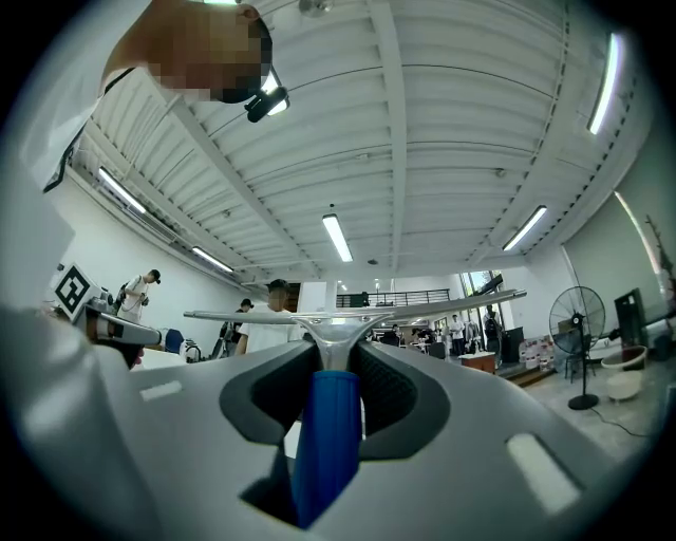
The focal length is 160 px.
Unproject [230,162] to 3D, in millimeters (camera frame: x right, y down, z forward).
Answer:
(-1304, -1258, 1509)

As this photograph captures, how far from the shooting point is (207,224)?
102.49 inches

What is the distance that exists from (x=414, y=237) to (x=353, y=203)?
1.348 m

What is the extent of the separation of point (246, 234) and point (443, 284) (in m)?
6.287

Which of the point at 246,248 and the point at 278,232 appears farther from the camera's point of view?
the point at 246,248

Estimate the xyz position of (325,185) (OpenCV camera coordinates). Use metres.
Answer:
(-0.159, -1.004, 1.855)

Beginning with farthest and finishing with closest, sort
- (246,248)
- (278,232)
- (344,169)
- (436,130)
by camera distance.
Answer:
1. (246,248)
2. (278,232)
3. (344,169)
4. (436,130)

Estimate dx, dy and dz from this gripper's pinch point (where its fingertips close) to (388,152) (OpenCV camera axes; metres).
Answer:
(0.522, -1.235, 1.311)

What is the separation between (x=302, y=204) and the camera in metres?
2.169

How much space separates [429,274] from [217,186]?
4.443m

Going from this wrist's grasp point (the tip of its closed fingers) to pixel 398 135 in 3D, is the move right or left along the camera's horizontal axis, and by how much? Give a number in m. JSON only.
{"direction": "right", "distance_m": 0.536}

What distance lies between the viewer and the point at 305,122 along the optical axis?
1175 millimetres

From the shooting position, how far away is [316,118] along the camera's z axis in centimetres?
115.0

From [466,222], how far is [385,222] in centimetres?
139.9

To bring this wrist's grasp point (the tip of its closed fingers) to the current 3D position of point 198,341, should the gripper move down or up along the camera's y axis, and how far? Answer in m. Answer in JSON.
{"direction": "down", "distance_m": 2.250}

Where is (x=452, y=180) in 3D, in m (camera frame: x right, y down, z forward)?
(1.395, -1.054, 1.571)

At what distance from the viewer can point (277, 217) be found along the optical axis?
2428mm

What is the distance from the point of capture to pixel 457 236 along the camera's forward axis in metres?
2.530

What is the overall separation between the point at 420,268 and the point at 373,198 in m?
2.400

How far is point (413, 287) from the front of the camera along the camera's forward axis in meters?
5.546

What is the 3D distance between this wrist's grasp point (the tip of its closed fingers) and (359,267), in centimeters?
394.6

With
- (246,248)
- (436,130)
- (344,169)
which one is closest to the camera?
(436,130)

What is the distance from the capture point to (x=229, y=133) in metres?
1.194

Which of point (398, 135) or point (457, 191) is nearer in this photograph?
point (398, 135)

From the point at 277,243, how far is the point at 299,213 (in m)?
1.117

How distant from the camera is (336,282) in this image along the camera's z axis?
4138mm

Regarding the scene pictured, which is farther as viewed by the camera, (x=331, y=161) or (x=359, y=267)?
(x=359, y=267)
